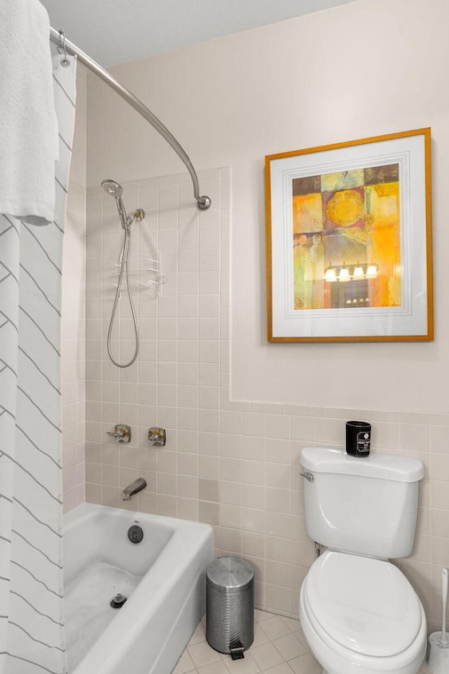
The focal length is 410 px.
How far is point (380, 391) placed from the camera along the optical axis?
1669 mm

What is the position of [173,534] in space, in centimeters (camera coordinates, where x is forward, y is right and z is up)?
(185, -23, -88)

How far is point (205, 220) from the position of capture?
1885mm

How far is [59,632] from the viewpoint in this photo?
0.95 meters

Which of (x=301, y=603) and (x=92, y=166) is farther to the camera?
(x=92, y=166)

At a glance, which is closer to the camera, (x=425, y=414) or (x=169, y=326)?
(x=425, y=414)

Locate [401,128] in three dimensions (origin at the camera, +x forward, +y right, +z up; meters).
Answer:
(1.62, 0.70, 0.82)

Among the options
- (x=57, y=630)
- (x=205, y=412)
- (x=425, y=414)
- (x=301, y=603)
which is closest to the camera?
(x=57, y=630)

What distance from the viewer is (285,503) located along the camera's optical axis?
5.87ft

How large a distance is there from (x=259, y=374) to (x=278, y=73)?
1.33 metres

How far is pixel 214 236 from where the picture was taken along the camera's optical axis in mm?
1874

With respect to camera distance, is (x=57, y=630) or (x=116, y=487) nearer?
(x=57, y=630)

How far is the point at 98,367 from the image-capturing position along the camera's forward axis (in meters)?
2.10

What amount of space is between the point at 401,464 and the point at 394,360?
39 centimetres

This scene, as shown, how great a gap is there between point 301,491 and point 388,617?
57 cm

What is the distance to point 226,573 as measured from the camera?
66.2 inches

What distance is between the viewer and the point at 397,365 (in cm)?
165

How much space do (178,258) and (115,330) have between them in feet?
1.61

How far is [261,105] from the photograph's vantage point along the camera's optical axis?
1.81 m

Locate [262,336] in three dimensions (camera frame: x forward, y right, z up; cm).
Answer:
(183, 17, 0)

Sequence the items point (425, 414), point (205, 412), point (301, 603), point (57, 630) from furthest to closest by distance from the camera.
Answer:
point (205, 412) → point (425, 414) → point (301, 603) → point (57, 630)

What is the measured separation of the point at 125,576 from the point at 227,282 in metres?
1.42

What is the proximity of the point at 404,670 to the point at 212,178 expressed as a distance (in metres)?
1.85
